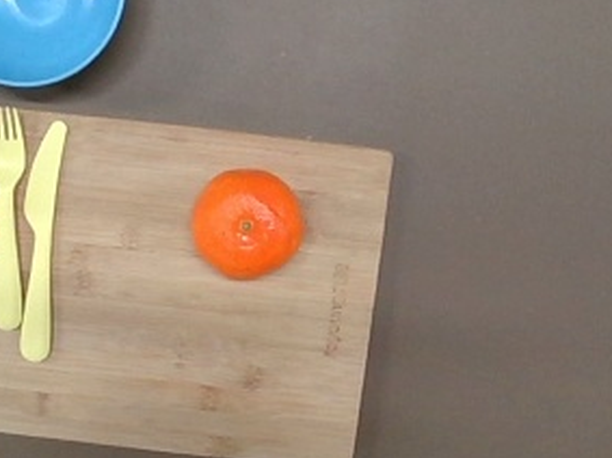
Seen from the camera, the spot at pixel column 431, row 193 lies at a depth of 62 centimeters.
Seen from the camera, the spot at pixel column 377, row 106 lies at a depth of 61 centimeters.
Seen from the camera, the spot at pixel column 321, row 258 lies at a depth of 60 centimeters.
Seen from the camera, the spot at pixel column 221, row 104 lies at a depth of 60 centimeters.
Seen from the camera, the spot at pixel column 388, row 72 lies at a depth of 61 centimeters.
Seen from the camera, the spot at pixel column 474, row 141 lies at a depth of 62 centimeters.
